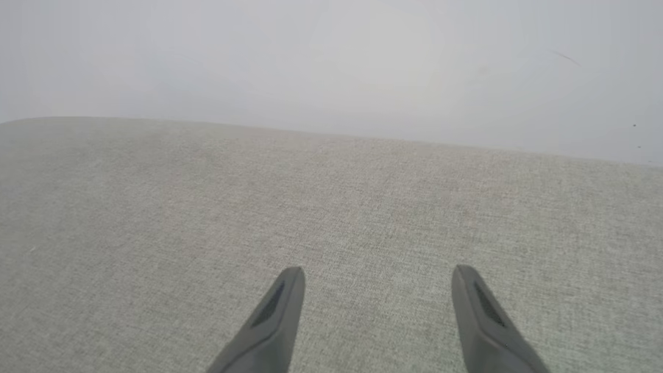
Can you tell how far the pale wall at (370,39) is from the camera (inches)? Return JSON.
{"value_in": 15.9}
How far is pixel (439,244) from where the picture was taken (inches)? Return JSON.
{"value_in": 7.2}
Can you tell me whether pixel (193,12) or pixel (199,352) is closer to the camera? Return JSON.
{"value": "pixel (199,352)"}
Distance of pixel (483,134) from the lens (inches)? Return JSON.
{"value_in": 16.2}
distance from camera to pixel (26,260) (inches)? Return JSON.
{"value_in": 9.1}
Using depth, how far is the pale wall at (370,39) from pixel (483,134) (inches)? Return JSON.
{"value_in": 6.5}
